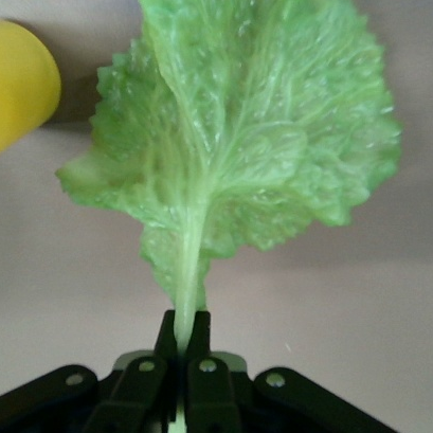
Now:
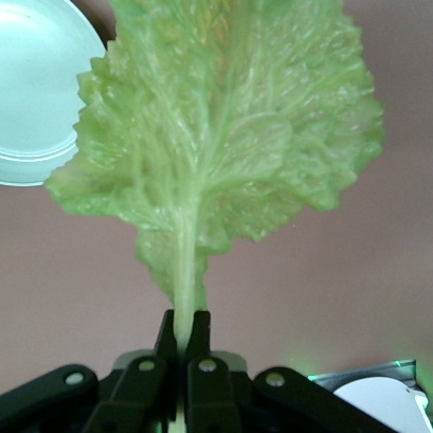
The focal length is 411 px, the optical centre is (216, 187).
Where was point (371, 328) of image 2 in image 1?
out of view
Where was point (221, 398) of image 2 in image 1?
on the gripper
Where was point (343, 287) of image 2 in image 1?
out of view
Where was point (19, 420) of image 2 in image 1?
on the gripper
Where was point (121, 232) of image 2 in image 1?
hidden
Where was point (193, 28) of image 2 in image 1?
moved
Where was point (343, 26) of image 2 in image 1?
moved
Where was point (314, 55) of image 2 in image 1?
moved
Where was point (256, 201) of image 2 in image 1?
moved
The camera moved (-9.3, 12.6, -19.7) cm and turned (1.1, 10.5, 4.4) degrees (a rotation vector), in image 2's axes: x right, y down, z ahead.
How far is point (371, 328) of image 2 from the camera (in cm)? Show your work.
In image 1: out of view, so can't triangulate
Estimated depth ≈ 56.9 cm
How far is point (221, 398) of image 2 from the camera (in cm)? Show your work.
In image 1: it moves with the camera, so can't triangulate
Estimated depth ≈ 9.7 cm
